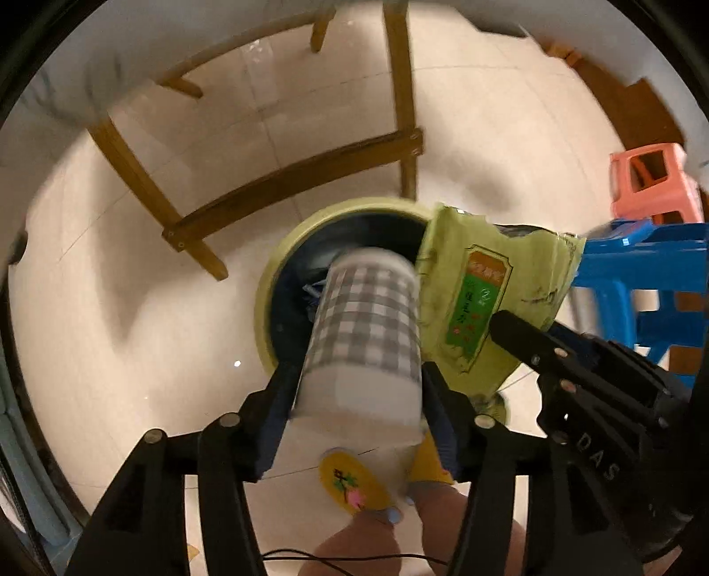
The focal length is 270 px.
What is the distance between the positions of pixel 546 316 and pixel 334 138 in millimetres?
534

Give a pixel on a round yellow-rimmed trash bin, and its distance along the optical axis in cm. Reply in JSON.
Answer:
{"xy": [283, 262], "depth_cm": 24.4}

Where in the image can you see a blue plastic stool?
[642, 265]

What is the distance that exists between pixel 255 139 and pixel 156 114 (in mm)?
388

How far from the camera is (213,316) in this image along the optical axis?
490mm

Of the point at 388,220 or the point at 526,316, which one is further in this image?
the point at 388,220

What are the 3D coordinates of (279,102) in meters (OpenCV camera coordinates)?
(-0.168, -0.454, 0.491)

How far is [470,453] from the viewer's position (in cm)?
6.2

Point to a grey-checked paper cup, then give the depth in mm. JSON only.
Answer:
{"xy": [367, 328], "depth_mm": 109}

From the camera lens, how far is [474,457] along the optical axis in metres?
0.060

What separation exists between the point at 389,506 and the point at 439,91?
0.960 metres

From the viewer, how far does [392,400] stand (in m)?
0.087

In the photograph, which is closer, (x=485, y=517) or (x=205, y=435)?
(x=485, y=517)

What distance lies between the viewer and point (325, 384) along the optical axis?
9.1 cm

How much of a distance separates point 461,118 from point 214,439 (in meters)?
0.693

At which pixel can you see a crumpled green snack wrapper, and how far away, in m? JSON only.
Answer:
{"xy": [482, 301], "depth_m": 0.136}

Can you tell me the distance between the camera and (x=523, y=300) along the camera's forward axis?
0.117 m

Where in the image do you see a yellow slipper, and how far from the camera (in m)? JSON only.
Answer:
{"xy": [354, 483], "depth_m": 0.455}

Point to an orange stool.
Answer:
(652, 181)

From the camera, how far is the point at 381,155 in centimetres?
34.8

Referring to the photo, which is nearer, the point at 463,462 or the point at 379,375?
the point at 463,462

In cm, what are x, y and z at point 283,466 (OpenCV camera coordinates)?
(-14.9, 35.8, 49.6)

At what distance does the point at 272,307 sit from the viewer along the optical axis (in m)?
0.257
